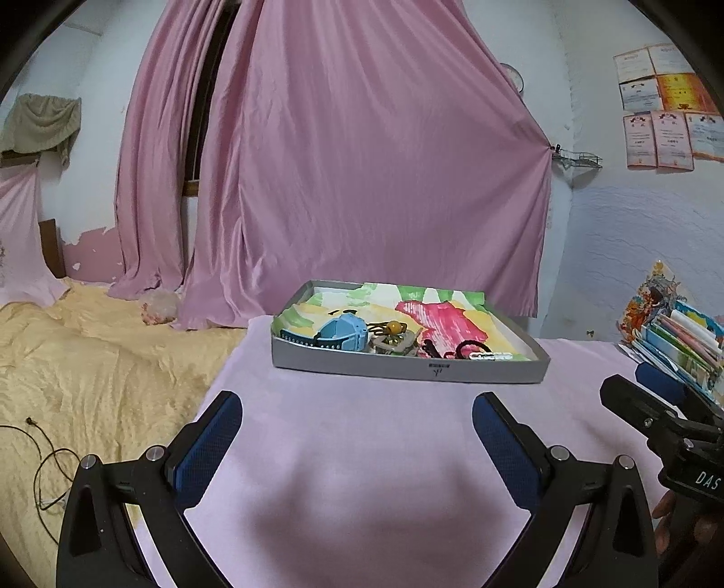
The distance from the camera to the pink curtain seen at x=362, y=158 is 97.1 centimetres.
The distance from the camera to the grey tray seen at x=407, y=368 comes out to 28.6 centimetres.
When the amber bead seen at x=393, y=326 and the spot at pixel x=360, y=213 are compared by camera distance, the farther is the spot at pixel x=360, y=213.
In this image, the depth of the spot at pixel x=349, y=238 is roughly 105.2 centimetres.
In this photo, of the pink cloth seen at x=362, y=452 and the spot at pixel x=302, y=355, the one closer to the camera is the pink cloth seen at x=362, y=452.
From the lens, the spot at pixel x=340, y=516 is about 14.5 centimetres away.
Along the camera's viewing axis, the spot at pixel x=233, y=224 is 93.5 centimetres out.
